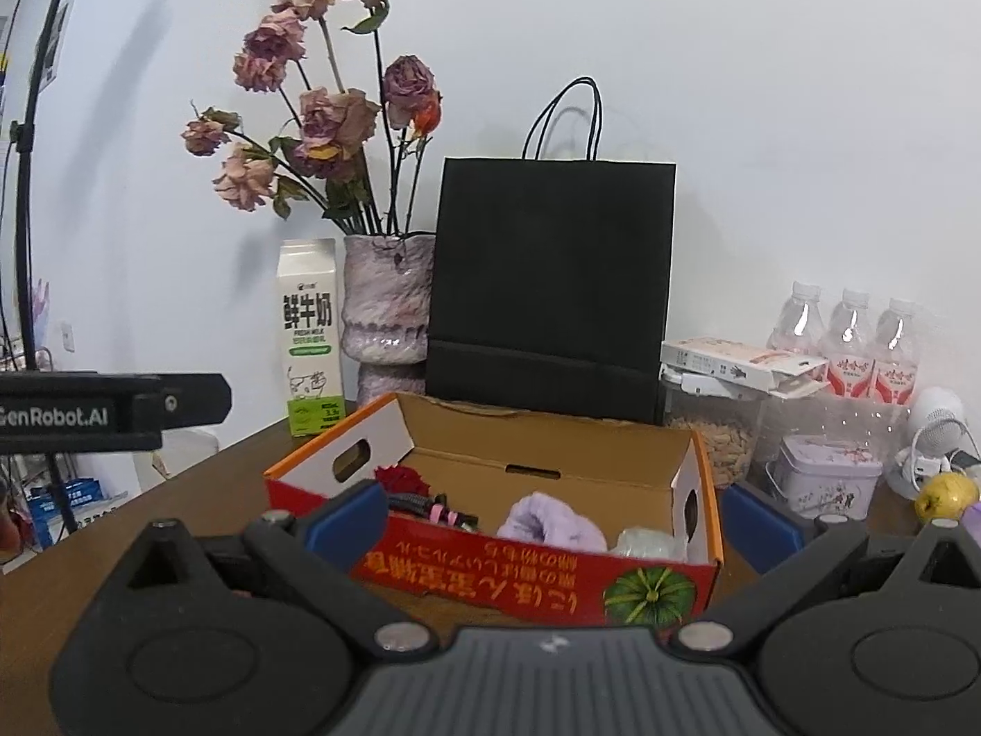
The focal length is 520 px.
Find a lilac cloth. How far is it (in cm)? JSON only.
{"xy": [538, 519], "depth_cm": 36.4}
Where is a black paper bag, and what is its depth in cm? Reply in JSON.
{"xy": [553, 255], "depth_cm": 50.3}
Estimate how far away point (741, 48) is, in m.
0.495
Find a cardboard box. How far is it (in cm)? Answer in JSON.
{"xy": [622, 475], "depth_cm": 52.0}
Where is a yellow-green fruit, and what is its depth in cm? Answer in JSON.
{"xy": [945, 494], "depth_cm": 38.9}
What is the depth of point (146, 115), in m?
0.752
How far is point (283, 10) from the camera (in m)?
0.390
